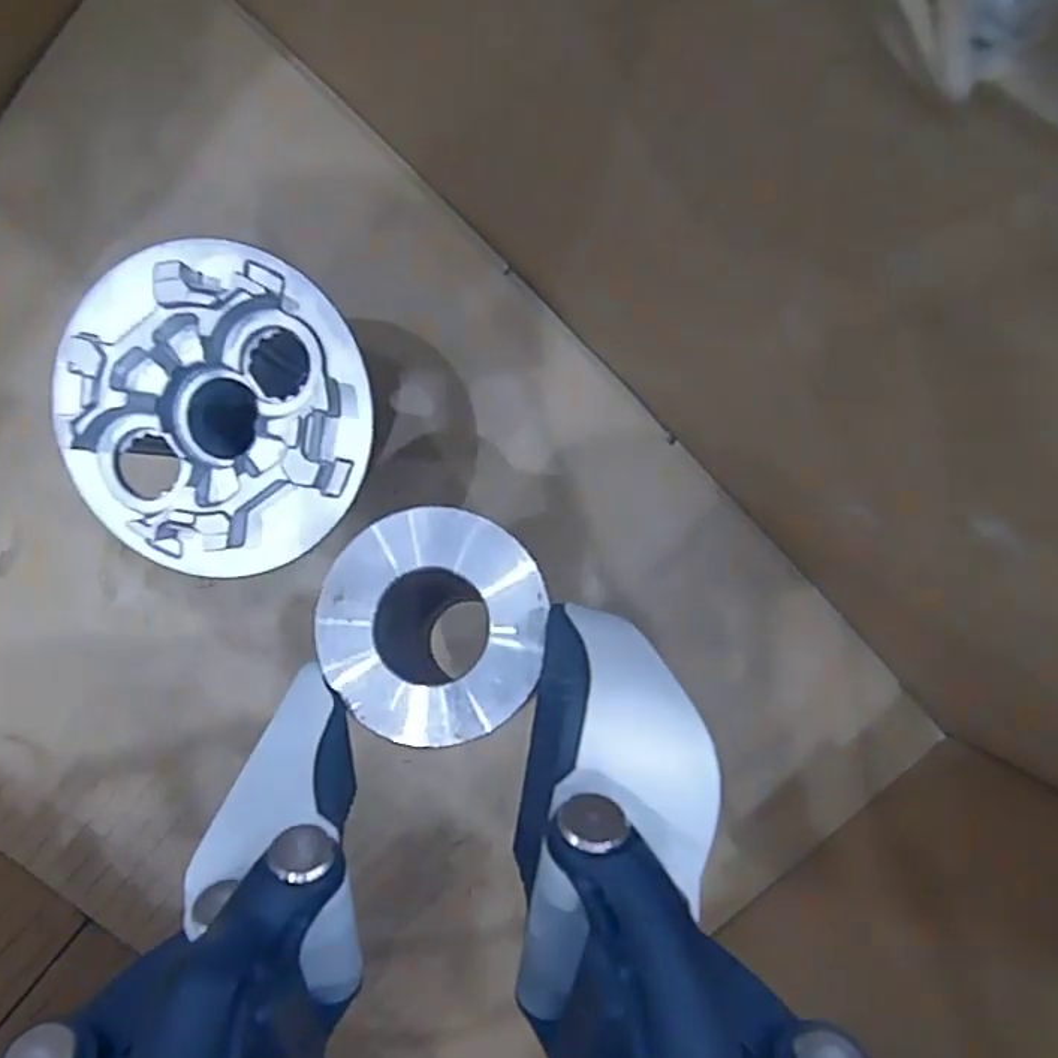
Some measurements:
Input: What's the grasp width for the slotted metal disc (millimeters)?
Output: 57 millimeters
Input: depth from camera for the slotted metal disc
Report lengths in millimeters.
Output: 132 millimeters
